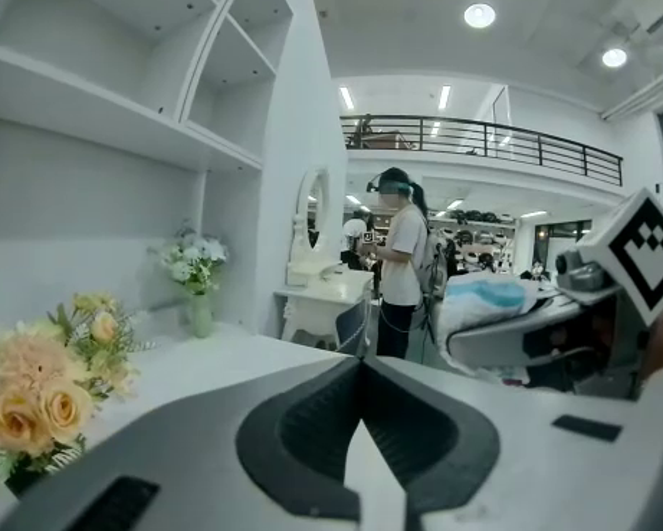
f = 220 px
I want to know how far point 319,235 is from the camera. Use m. Reply in plain English. -> The depth is 1.84 m.
From the camera's point of view, is point 160,318 or point 397,148 farther away? Reply in plain English. -> Probably point 397,148.
Measure point 183,170 to point 501,245, straight line. Use m. Reply in plain English. -> The distance is about 4.82 m.
What distance is point 183,170 from the camera at? Use m. Reply in plain English. -> 0.59 m, roughly.
